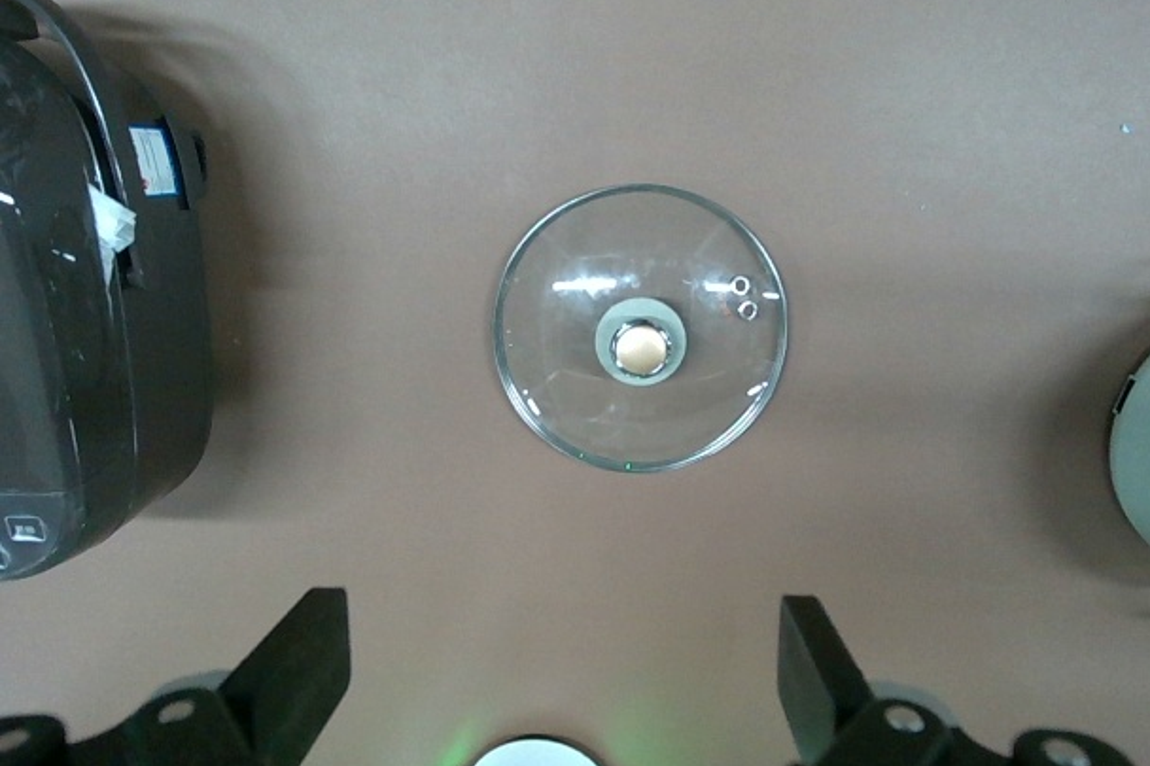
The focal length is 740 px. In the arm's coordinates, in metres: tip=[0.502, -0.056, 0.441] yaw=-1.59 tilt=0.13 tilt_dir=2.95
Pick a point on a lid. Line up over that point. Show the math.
Lid: at (640, 322)
Going straight down, the gripper lands at: (609, 324)
Error right in the picture ≈ 0.024 m
Error up in the picture ≈ 0.003 m
Picture right, in the arm's axes = (cos(yaw), sin(yaw)) = (cos(-1.59), sin(-1.59)) = (-0.019, -1.000)
Picture up, in the arm's axes = (-sin(yaw), cos(yaw)) = (1.000, -0.019)
Move = error right × picture right + error up × picture up = 0.024 × (-0.019, -1.000) + 0.003 × (1.000, -0.019) = (0.003, -0.024) m
New position = tip + move = (0.502, -0.056) + (0.003, -0.024) = (0.505, -0.080) m
Distance to move = √(0.003² + (-0.024)²) = 0.024 m
Lined up to begin with (within 0.02 m)? 0.024 ≥ 0.02, so no
